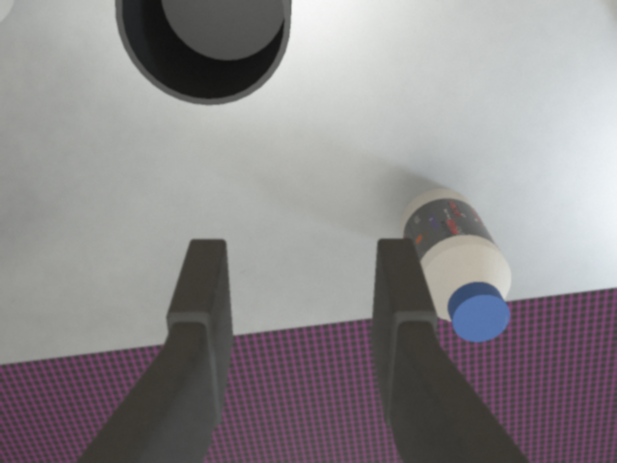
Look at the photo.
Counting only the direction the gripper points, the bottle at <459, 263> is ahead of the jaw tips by 7.1 in.
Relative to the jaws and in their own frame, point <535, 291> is 6.7 in right, 7.3 in down and 10.4 in forward.
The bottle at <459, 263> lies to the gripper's right.
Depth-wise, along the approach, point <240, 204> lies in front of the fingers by 10.4 in.
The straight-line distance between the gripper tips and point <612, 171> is 13.7 in.
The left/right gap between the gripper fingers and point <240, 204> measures 1.6 in left.
